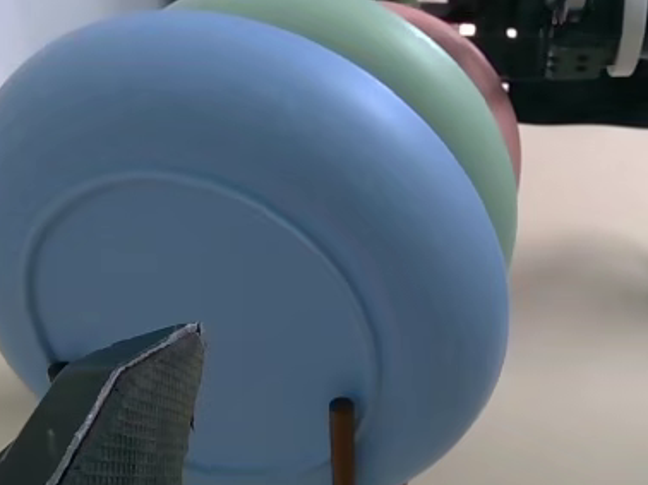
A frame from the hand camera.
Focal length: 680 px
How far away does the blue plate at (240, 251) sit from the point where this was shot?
18.9 cm
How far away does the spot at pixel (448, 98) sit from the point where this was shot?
23.2 cm
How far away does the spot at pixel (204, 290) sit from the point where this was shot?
20.0 cm
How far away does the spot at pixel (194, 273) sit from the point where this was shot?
19.8 cm
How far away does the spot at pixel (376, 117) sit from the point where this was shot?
17.7 cm
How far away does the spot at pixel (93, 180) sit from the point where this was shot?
19.2 cm
